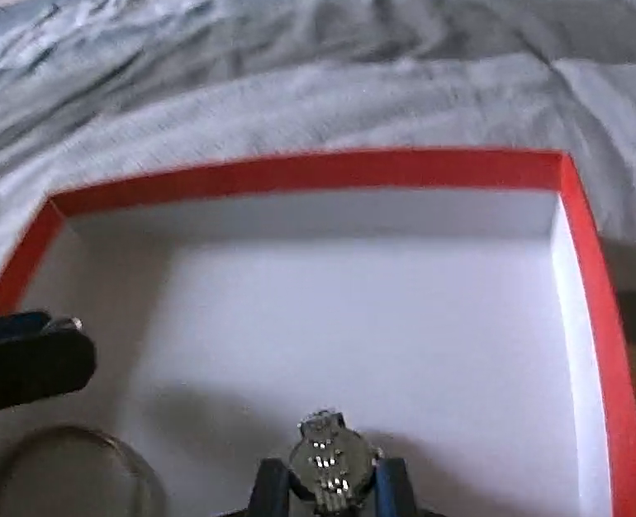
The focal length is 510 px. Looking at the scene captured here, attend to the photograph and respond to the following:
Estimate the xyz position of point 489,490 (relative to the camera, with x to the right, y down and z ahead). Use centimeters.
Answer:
(4.7, 6.2, 12.0)

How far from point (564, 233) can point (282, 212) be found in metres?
0.100

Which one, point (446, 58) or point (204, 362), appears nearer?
point (204, 362)

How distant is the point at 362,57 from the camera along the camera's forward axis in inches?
11.83

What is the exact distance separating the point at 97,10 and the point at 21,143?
433 millimetres

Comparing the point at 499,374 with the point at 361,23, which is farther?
the point at 361,23

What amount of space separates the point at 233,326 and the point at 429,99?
155 millimetres

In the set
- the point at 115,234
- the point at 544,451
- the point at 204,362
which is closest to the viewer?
the point at 544,451

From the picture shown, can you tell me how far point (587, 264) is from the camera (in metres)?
0.128

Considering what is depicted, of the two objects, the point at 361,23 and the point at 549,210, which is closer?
the point at 549,210

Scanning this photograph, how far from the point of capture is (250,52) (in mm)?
345

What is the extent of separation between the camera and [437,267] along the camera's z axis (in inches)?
6.90

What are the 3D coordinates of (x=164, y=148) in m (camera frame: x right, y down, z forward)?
(-0.085, -0.064, 0.271)

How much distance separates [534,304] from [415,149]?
0.212 feet

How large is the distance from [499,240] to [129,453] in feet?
0.484

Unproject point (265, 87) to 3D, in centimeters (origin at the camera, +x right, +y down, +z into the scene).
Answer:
(-3.2, -10.5, 29.4)

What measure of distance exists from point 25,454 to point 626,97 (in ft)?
1.086

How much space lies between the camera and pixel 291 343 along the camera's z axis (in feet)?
0.545

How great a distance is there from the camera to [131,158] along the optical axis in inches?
10.72

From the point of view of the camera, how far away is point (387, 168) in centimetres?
16.8

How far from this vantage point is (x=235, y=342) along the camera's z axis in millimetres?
171

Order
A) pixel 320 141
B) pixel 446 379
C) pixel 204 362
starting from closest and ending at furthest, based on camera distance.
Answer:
pixel 446 379
pixel 204 362
pixel 320 141

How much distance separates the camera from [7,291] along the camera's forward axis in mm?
171
